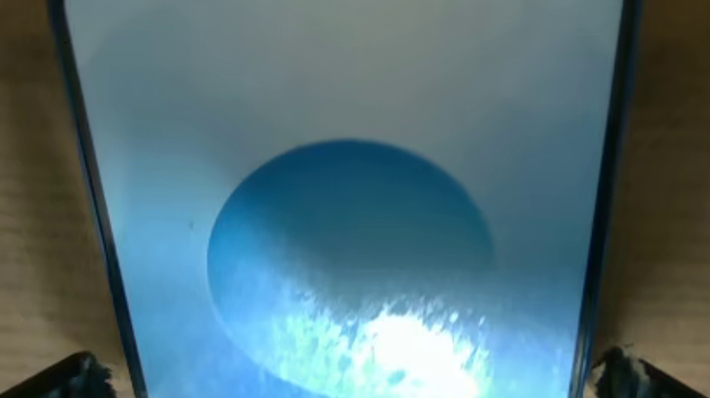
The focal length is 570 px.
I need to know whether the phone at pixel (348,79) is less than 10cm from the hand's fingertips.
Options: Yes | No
Yes
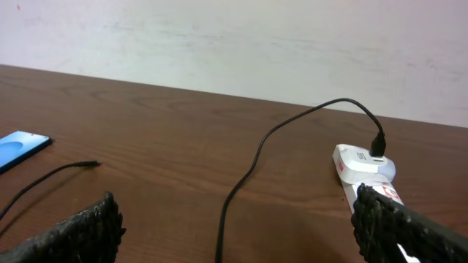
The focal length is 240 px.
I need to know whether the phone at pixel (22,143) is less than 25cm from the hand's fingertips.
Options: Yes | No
No
